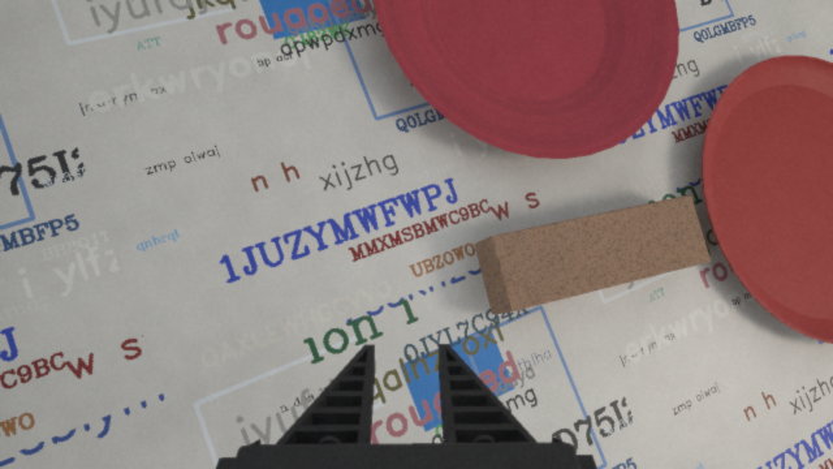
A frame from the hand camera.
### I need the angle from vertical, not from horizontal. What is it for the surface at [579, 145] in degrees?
67 degrees

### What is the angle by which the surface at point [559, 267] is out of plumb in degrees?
90 degrees

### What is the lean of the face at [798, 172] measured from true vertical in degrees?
90 degrees

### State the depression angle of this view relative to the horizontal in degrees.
72 degrees

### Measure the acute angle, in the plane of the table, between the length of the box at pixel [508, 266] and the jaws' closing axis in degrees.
13 degrees

